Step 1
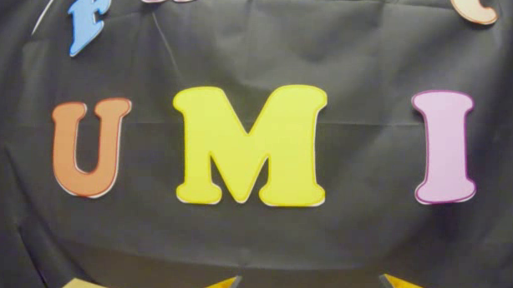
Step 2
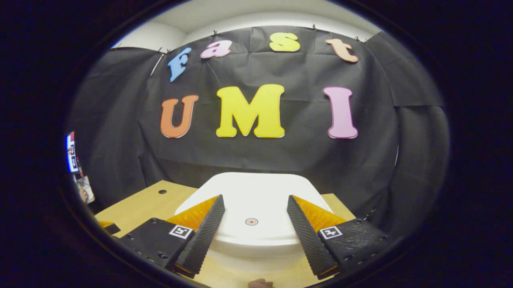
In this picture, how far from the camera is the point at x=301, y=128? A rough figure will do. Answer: Around 0.57 meters.
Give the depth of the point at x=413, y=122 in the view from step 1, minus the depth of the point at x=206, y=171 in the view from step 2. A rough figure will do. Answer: -0.15 meters.
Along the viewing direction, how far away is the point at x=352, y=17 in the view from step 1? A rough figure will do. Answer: Around 0.56 meters.
